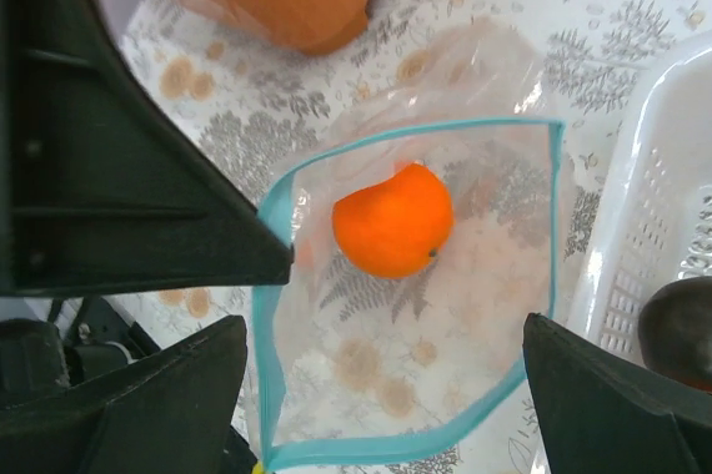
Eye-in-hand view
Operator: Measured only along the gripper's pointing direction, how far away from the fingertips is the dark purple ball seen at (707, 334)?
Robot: about 4.3 cm
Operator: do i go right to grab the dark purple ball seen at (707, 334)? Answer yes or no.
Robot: yes
